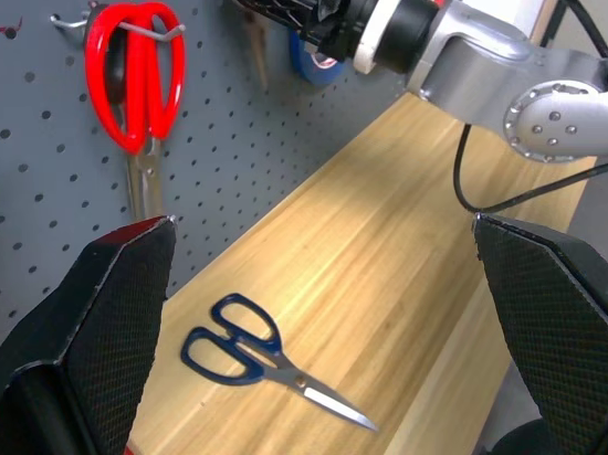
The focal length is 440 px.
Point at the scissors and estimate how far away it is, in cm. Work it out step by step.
Location: (258, 371)
Edges: (224, 336), (376, 427)
Apparent span = √((376 − 224)² + (427 − 336)²) = 177 px
Actual span ≈ 14.6 cm
Distance from the camera = focal length × actual span / apparent span = 440 × 14.6 / 177 = 36.3 cm
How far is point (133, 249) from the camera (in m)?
0.08
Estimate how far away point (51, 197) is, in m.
0.29
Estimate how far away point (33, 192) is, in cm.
28.1
